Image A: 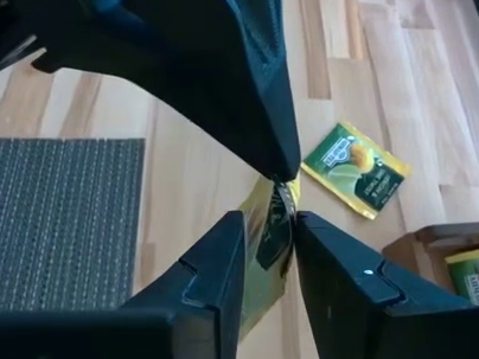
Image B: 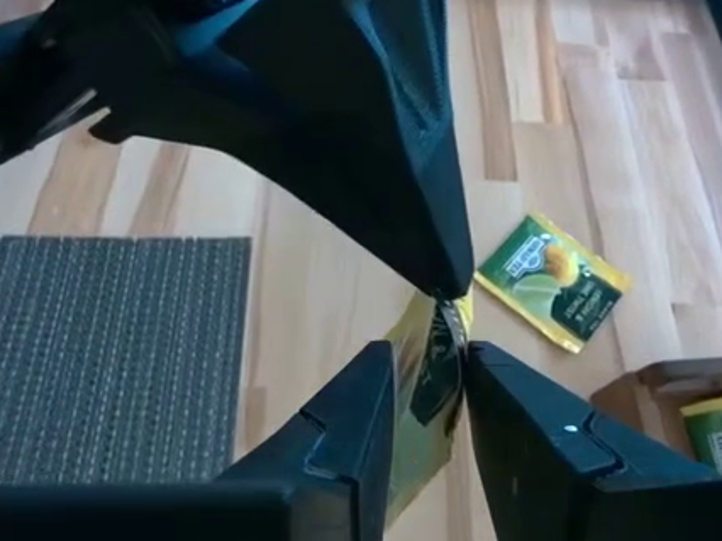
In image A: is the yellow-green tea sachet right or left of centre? right
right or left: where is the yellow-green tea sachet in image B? right
